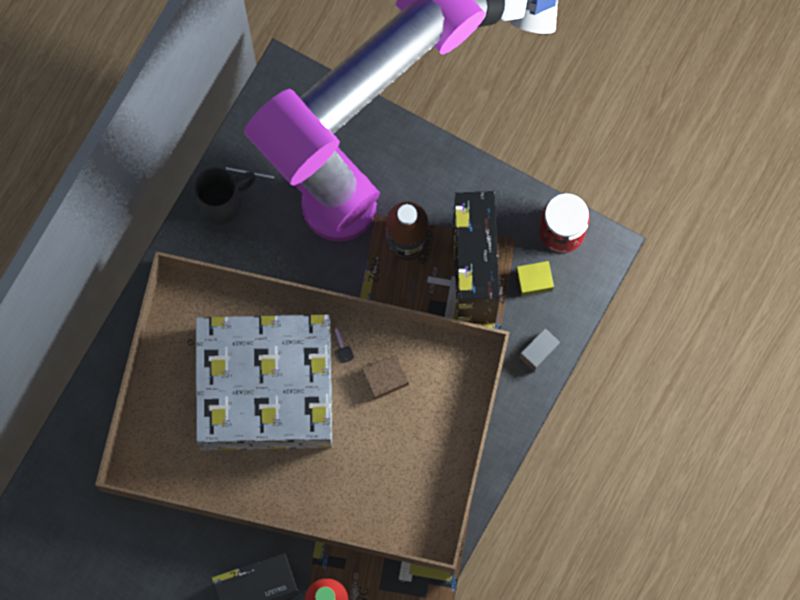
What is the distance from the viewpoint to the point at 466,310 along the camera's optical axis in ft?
13.902

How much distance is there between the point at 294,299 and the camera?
4.359m

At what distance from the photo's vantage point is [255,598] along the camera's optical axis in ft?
13.730

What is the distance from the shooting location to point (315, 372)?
166.94 inches

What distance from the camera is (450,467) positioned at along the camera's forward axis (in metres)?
4.299

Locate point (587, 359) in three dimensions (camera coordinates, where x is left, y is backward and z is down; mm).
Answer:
(-368, -5092, 117)

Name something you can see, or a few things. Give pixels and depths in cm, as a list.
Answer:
- jar (564, 223): 426.0 cm
- box (476, 257): 416.2 cm

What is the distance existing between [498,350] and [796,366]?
0.968 meters

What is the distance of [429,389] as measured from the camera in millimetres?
4326

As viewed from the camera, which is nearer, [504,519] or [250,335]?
[250,335]

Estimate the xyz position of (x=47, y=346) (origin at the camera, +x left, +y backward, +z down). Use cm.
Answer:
(58.6, -432.2, 7.7)

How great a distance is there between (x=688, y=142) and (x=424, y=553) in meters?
1.286

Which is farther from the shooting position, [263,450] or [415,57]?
[263,450]

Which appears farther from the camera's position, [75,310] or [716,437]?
[716,437]

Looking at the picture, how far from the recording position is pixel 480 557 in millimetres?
5013

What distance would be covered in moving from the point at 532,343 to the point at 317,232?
0.408 meters

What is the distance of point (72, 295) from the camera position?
430.3cm

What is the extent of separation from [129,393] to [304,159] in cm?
75.6
